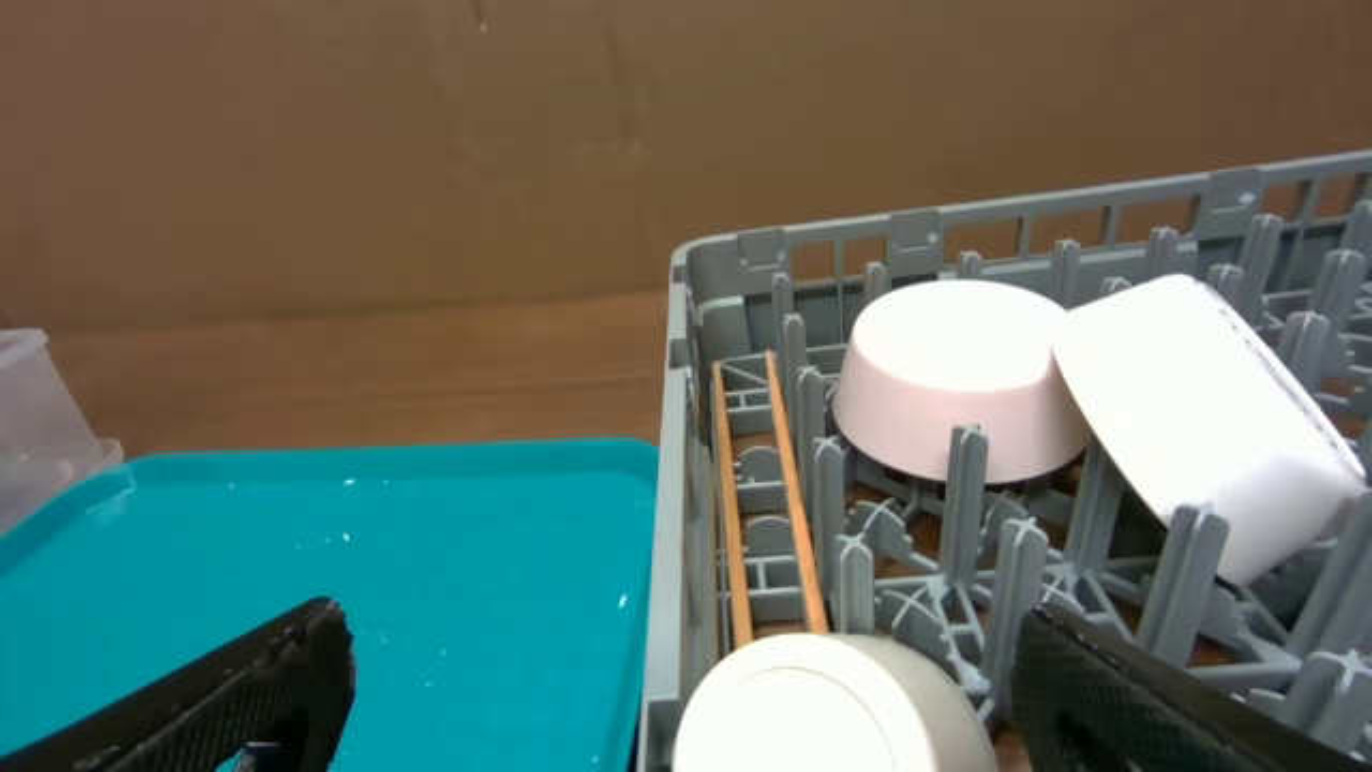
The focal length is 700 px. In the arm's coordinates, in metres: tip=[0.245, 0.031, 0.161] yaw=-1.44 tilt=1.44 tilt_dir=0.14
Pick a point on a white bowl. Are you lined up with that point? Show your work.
White bowl: pixel (1216, 436)
Where the gripper would land if lowered straight down: below the image
Error right in the image: about 0.159 m
Error up in the image: about 0.113 m
Image right, in the arm's axes = (cos(yaw), sin(yaw)) = (cos(-1.44), sin(-1.44)) = (0.130, -0.991)
Image up, in the arm's axes = (-sin(yaw), cos(yaw)) = (0.991, 0.130)
Move = error right * image right + error up * image up = 0.159 * (0.130, -0.991) + 0.113 * (0.991, 0.130) = (0.133, -0.143) m
Target = tip + move = (0.245, 0.031) + (0.133, -0.143) = (0.378, -0.112) m
Distance to move = sqrt(0.133^2 + (-0.143)^2) = 0.195 m
Lined up (within 0.02 m)? 0.195 >= 0.02, so no
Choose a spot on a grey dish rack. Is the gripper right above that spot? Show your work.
Grey dish rack: pixel (1107, 580)
Where the gripper would land if lowered straight down: below the image
Error right in the image: about 0.150 m
Error up in the image: about 0.132 m
Image right, in the arm's axes = (cos(yaw), sin(yaw)) = (cos(-1.44), sin(-1.44)) = (0.130, -0.991)
Image up, in the arm's axes = (-sin(yaw), cos(yaw)) = (0.991, 0.130)
Move = error right * image right + error up * image up = 0.150 * (0.130, -0.991) + 0.132 * (0.991, 0.130) = (0.150, -0.131) m
Target = tip + move = (0.245, 0.031) + (0.150, -0.131) = (0.395, -0.100) m
Distance to move = sqrt(0.150^2 + (-0.131)^2) = 0.199 m
Lined up (within 0.02 m)? 0.199 >= 0.02, so no
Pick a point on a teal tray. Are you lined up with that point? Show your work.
Teal tray: pixel (474, 545)
Where the gripper would land if lowered straight down: below the image
Error right in the image: about -0.134 m
Error up in the image: about 0.206 m
Image right, in the arm's axes = (cos(yaw), sin(yaw)) = (cos(-1.44), sin(-1.44)) = (0.130, -0.991)
Image up, in the arm's axes = (-sin(yaw), cos(yaw)) = (0.991, 0.130)
Move = error right * image right + error up * image up = -0.134 * (0.130, -0.991) + 0.206 * (0.991, 0.130) = (0.187, 0.160) m
Target = tip + move = (0.245, 0.031) + (0.187, 0.160) = (0.432, 0.191) m
Distance to move = sqrt(0.187^2 + 0.160^2) = 0.246 m
Lined up (within 0.02 m)? 0.246 >= 0.02, so no
